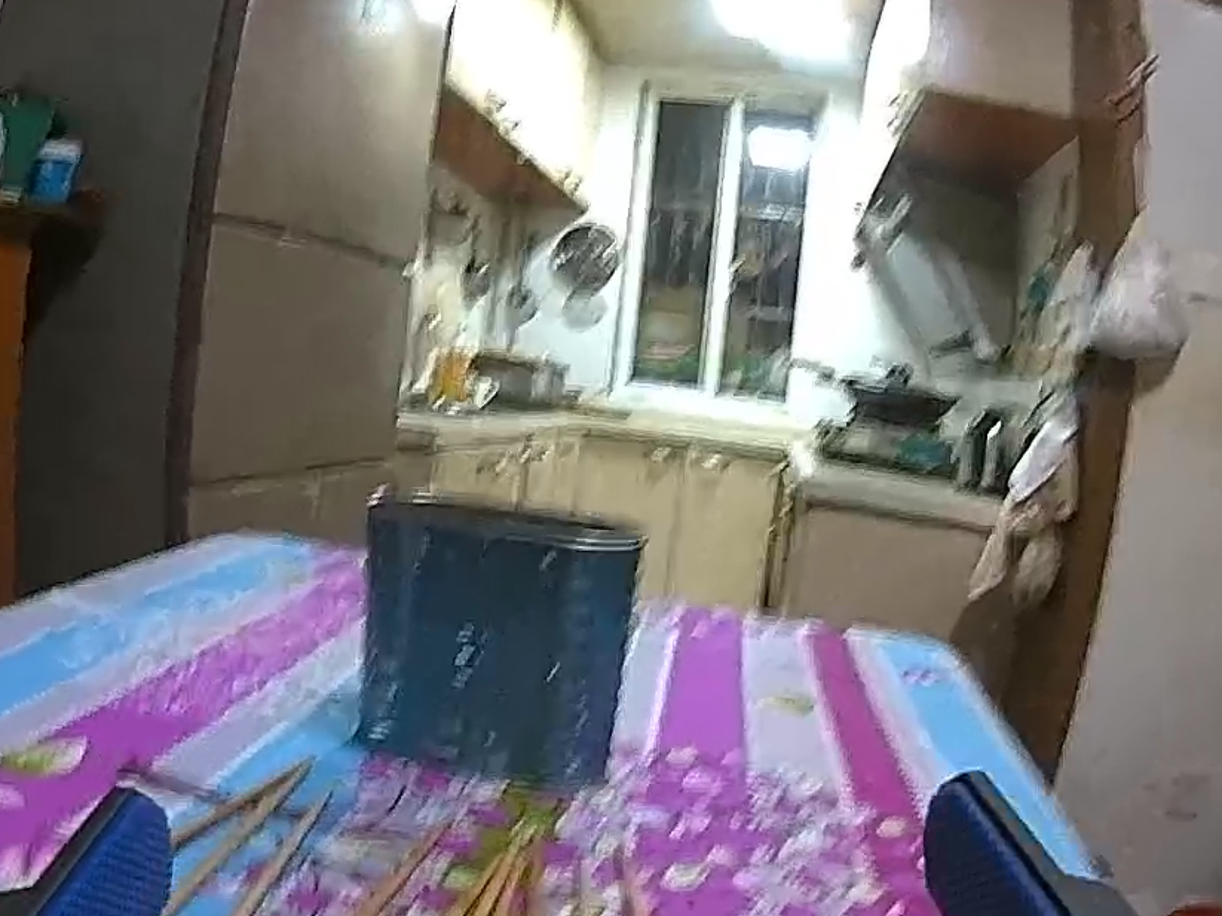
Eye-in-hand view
Q: Width across the blue holder at (498,622), please. Roughly is fine. Write numbers in words.
A: one hundred forty millimetres
Q: Report the depth value at the fridge. Roughly is fine. Write numbers in words.
A: one thousand ten millimetres
